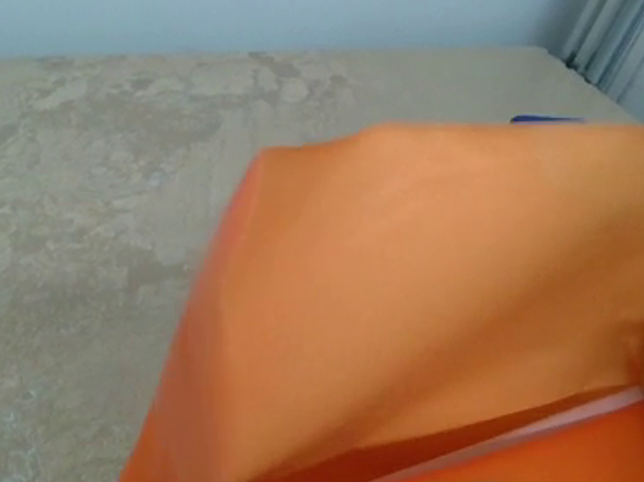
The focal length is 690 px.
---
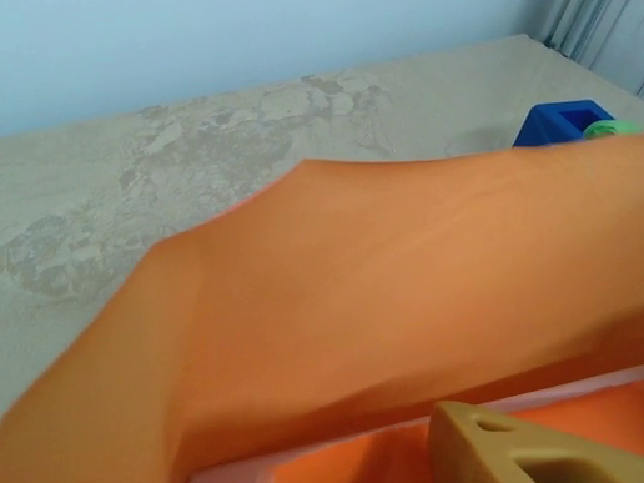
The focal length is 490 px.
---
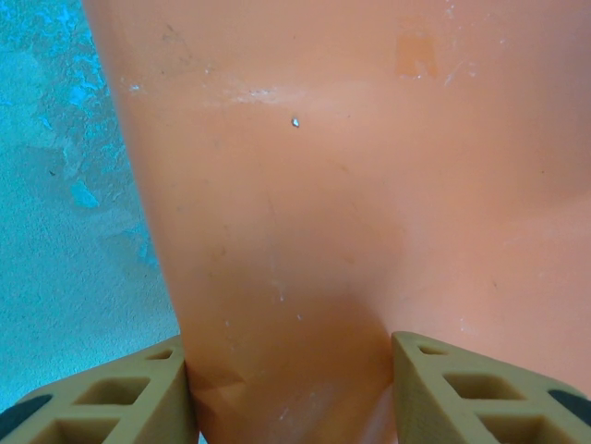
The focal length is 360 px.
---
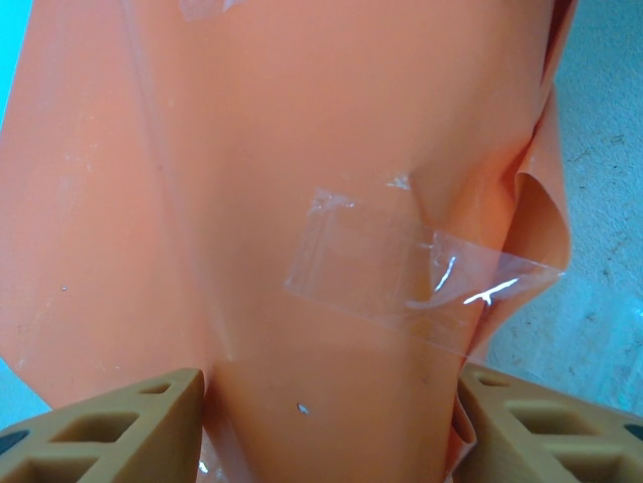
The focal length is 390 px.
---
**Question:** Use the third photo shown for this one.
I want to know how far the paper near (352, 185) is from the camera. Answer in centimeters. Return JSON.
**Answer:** {"estimate_cm": 8.6}

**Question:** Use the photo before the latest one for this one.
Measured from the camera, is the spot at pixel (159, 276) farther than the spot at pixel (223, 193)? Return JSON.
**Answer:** {"estimate": true}

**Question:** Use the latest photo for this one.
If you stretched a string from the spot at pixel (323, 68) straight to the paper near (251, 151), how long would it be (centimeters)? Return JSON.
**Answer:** {"estimate_cm": 2.4}

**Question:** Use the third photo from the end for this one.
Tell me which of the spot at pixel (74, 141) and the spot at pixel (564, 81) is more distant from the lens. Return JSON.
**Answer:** {"estimate": "spot at pixel (564, 81)"}

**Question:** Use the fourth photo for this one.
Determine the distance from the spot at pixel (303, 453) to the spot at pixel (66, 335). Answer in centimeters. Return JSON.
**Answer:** {"estimate_cm": 9.0}

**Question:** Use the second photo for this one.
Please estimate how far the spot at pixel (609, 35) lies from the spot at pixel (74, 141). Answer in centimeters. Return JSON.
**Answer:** {"estimate_cm": 66.9}

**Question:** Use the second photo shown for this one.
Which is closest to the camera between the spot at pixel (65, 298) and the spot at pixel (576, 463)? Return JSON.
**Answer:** {"estimate": "spot at pixel (576, 463)"}

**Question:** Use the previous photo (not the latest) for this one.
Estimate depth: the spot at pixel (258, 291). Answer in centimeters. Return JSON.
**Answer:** {"estimate_cm": 7.6}

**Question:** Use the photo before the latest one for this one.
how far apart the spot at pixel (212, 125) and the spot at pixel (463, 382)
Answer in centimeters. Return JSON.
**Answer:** {"estimate_cm": 7.2}

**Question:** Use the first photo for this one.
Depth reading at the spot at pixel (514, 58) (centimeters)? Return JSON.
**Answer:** {"estimate_cm": 71.5}

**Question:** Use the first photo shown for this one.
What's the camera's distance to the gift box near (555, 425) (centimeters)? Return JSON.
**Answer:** {"estimate_cm": 14.6}

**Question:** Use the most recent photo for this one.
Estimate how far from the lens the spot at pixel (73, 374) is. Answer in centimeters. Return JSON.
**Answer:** {"estimate_cm": 11.9}

